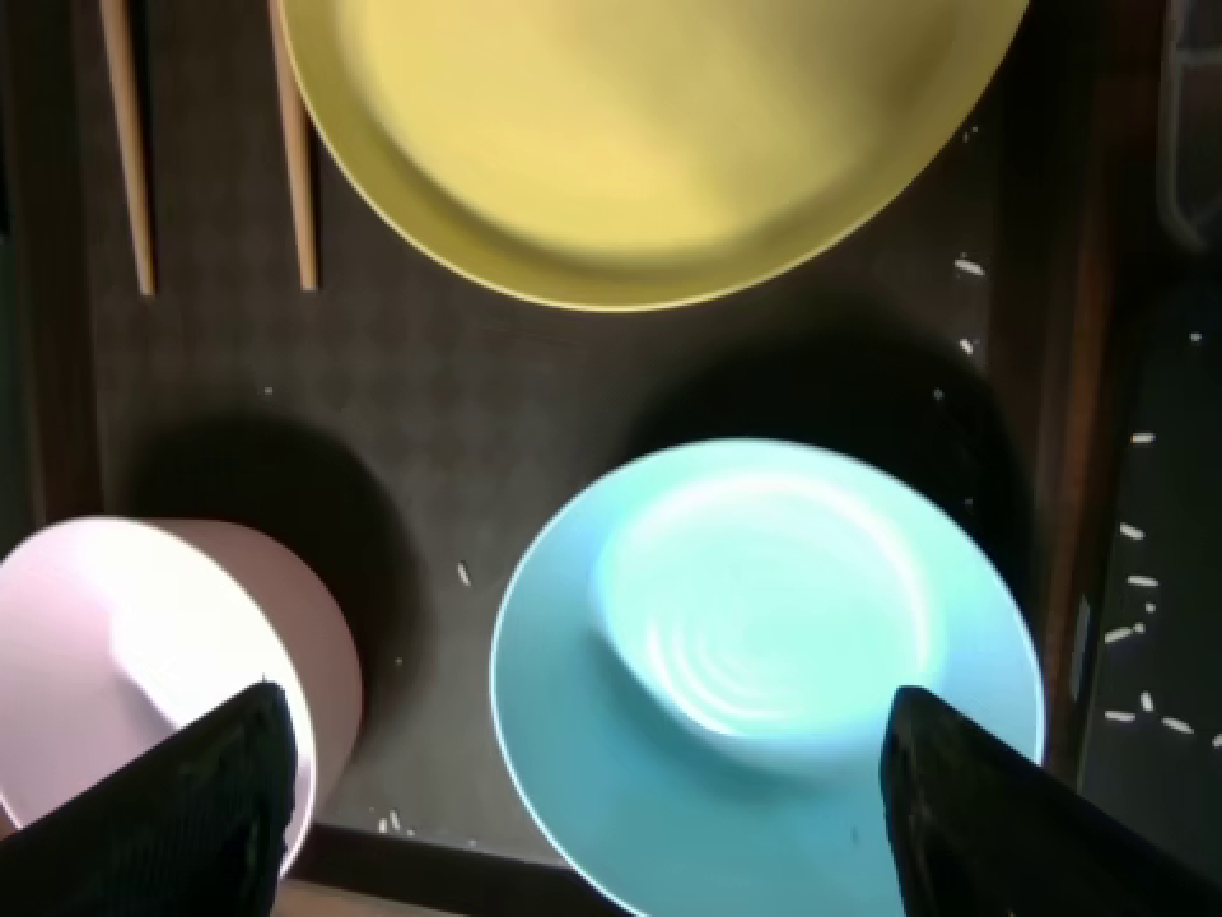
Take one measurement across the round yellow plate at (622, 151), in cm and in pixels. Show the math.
Real size ~ 15.0 cm
Edges: (334, 155), (933, 155)
Size in the image = 933 - 334 = 599 px
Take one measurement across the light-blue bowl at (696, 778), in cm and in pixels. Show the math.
Real size ~ 11.8 cm
Edges: (492, 678), (1039, 678)
Size in the image = 1039 - 492 = 547 px
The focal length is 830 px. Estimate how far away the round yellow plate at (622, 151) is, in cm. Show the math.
Depth = focal length * real size / size in the image = 830 * 15.0 / 599 = 20.8 cm
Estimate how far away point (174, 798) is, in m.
0.069
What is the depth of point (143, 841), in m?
0.065
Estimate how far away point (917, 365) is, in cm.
20.5
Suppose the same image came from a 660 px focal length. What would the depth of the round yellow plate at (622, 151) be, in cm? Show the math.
Depth = focal length * real size / size in the image = 660 * 15.0 / 599 = 16.5 cm
